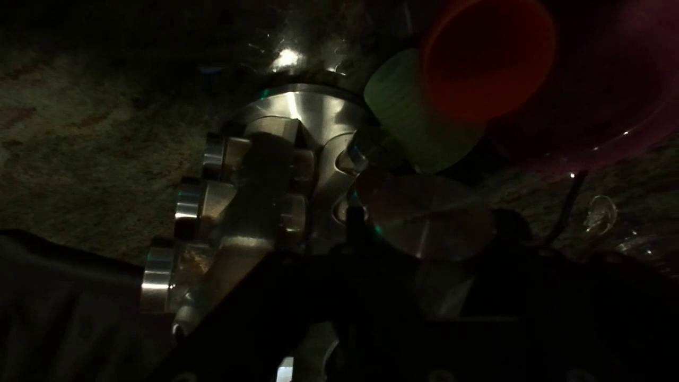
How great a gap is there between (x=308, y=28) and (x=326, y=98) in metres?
0.058

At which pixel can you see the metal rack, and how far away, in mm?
(303, 98), 337 mm

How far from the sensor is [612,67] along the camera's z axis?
0.329 m

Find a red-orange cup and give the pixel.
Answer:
(490, 63)

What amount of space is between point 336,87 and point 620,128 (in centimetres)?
26.0

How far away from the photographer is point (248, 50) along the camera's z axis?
13.05 inches

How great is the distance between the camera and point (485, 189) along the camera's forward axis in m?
0.434

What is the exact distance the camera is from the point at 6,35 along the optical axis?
1.047 ft

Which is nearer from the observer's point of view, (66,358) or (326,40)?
(326,40)

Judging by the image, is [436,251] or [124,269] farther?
[124,269]

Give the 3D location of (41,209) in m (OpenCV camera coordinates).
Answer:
(-0.346, 0.020, 0.447)

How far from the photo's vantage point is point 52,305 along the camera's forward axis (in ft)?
1.738

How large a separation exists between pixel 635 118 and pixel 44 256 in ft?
2.143

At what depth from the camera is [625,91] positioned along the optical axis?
0.338 m

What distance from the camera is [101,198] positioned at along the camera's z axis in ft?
1.430

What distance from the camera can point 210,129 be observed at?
381 mm

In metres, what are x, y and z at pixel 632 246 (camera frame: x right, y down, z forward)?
(0.364, 0.068, 0.489)

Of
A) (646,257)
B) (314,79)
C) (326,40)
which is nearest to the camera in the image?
(326,40)

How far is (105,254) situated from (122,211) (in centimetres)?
9.0
